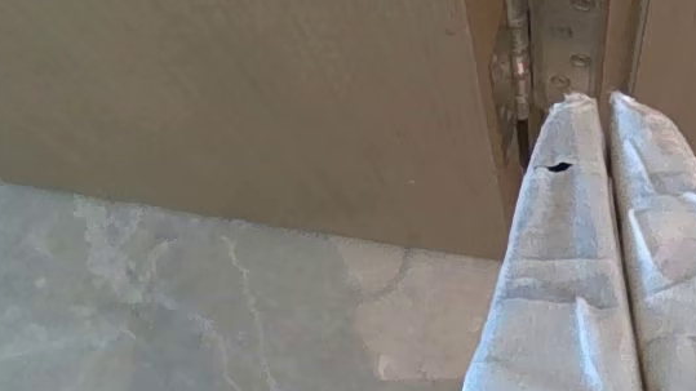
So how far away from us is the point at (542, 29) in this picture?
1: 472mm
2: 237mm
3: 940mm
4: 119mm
1
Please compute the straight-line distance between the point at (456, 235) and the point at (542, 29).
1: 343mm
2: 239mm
2
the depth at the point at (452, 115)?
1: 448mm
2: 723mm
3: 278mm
1
